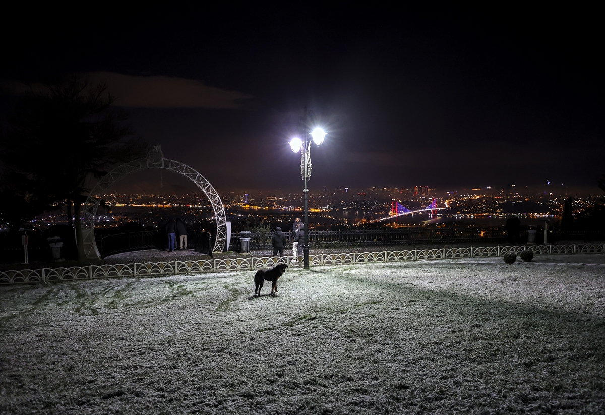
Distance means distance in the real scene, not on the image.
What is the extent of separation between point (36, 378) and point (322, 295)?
611 centimetres

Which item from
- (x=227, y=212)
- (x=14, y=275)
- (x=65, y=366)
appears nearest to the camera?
(x=65, y=366)

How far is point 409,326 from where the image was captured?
22.7ft

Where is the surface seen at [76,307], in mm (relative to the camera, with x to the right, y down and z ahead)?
(-5241, 2331, 8609)

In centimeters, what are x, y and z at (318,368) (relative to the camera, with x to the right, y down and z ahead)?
(22, 224, 516)

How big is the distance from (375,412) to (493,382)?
1.73 m

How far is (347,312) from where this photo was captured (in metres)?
7.86

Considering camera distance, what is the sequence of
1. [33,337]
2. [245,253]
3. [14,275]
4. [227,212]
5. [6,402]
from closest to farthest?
[6,402], [33,337], [14,275], [245,253], [227,212]

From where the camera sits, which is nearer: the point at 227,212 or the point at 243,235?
the point at 243,235

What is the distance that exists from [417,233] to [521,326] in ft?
60.0

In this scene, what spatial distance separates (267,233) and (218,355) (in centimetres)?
1553

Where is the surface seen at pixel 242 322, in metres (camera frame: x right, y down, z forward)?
(-1.19, 2.27, 7.30)

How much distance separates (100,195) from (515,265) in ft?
59.6

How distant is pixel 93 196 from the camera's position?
18109 millimetres

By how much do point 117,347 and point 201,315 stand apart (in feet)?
6.44

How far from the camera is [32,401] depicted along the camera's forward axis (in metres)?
4.39

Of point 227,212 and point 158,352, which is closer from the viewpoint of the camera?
point 158,352

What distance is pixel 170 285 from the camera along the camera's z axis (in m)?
11.1

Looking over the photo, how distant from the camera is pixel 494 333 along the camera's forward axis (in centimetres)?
649

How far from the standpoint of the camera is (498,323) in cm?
705

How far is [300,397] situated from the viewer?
4.39 m

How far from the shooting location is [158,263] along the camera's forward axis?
13.1 m

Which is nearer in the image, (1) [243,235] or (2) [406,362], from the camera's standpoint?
(2) [406,362]
